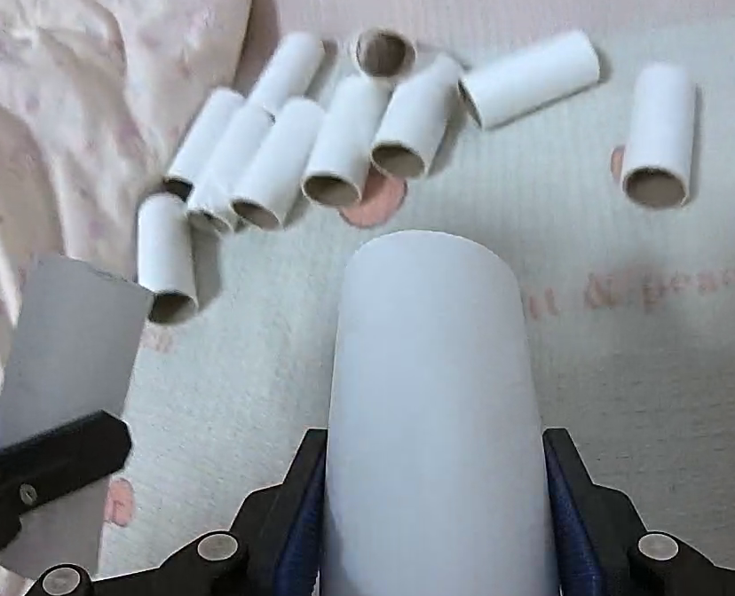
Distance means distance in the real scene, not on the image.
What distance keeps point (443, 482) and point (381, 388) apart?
2.4 cm

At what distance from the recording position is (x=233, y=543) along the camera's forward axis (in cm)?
7.8

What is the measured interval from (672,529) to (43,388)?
0.785 ft

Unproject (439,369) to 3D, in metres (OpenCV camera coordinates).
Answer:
(0.014, 0.014, 0.105)

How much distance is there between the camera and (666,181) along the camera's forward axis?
25.8 centimetres

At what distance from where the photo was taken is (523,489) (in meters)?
0.09

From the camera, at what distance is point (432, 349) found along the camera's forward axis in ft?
0.35

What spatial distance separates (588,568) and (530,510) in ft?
0.07

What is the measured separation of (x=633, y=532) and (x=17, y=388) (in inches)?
6.63

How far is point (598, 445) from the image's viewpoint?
0.23 m

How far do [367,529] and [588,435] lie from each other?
0.18 meters

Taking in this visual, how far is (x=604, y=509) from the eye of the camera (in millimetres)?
80

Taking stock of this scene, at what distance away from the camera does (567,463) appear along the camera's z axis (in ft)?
0.31

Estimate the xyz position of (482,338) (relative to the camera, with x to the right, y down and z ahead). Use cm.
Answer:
(2.4, 0.8, 11.2)

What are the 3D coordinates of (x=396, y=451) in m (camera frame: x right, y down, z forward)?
(0.005, 0.027, 0.094)

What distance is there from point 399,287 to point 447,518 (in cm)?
5.3

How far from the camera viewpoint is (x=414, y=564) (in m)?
0.08

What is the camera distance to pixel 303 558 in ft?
0.27
